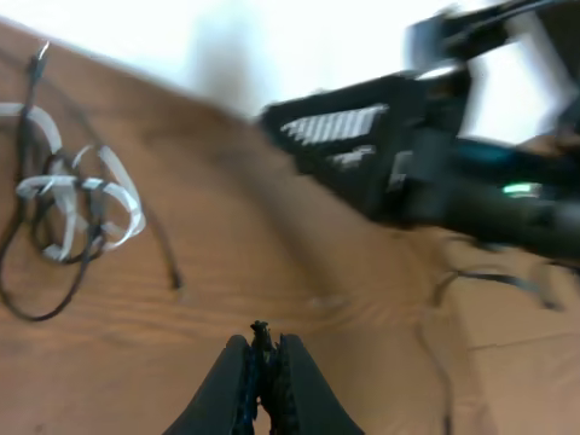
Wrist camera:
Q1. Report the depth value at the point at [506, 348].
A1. 897 millimeters

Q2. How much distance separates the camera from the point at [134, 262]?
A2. 405 millimeters

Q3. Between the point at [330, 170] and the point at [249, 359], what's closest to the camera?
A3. The point at [249, 359]

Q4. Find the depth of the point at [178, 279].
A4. 436 millimeters

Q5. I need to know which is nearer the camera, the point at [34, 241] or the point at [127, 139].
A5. The point at [34, 241]

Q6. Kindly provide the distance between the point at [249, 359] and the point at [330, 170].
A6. 133 millimeters

